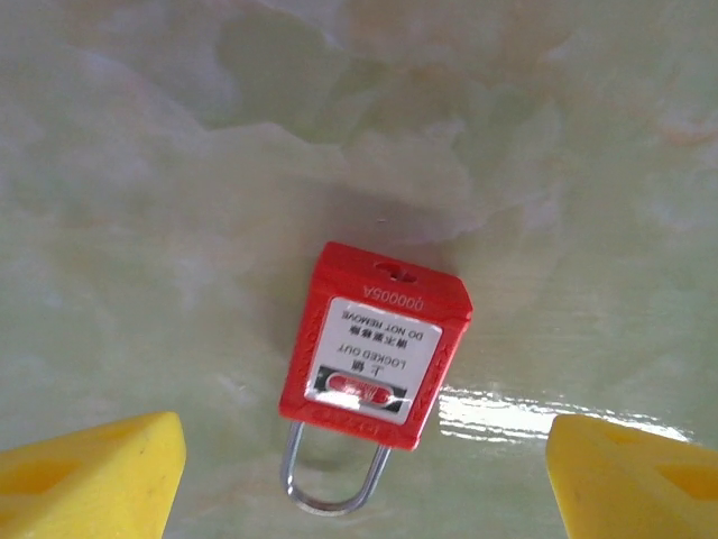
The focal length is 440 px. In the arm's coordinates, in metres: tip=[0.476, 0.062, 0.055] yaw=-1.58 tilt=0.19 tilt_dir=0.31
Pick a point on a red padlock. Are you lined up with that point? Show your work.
Red padlock: at (376, 343)
Where the gripper would land: (368, 370)
Error right in the image ≈ 0.002 m
Error up in the image ≈ 0.008 m
Image right, in the arm's axes = (cos(yaw), sin(yaw)) = (cos(-1.58), sin(-1.58)) = (-0.009, -1.000)
Image up, in the arm's axes = (-sin(yaw), cos(yaw)) = (1.000, -0.009)
Move = error right × image right + error up × image up = 0.002 × (-0.009, -1.000) + 0.008 × (1.000, -0.009) = (0.008, -0.002) m
Target = tip + move = (0.476, 0.062) + (0.008, -0.002) = (0.484, 0.060) m
Length of the move = √(0.008² + (-0.002)²) = 0.008 m
Lined up (within 0.02 m)? 0.008 < 0.02, so yes
